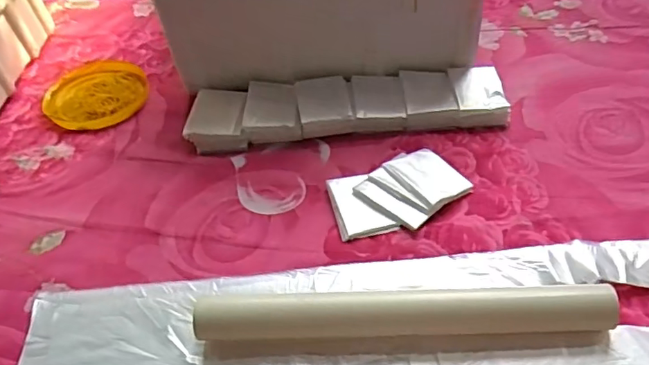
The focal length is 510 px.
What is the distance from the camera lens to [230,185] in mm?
602

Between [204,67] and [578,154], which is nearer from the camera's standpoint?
[578,154]

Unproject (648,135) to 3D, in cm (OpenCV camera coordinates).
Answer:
(38.2, -5.6, 58.0)

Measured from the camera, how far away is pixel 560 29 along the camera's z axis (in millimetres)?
744

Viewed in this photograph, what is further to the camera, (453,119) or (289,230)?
(453,119)

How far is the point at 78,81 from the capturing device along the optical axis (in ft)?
2.463

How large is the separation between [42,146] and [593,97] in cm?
69.9

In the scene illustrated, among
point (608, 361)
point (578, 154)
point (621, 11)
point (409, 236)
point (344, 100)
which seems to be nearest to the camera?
point (608, 361)

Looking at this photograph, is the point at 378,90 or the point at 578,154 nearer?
the point at 578,154

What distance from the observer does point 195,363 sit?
452mm

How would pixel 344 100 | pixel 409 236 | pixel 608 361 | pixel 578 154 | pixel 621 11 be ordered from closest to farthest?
pixel 608 361 < pixel 409 236 < pixel 578 154 < pixel 344 100 < pixel 621 11

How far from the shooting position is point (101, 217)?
586 mm

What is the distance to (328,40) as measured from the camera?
646 millimetres

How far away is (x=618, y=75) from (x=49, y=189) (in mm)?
725

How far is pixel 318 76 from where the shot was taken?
67.8 cm

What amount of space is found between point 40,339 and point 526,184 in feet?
1.666

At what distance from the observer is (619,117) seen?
60.4 centimetres

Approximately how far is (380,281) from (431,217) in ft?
0.310

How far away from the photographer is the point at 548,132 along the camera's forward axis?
0.605 m

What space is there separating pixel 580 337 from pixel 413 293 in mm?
149

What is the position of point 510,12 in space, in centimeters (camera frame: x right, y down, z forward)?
(28.8, -26.4, 78.7)

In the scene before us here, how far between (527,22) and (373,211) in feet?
1.421

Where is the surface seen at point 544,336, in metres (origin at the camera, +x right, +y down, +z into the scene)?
(0.192, 0.134, 0.427)
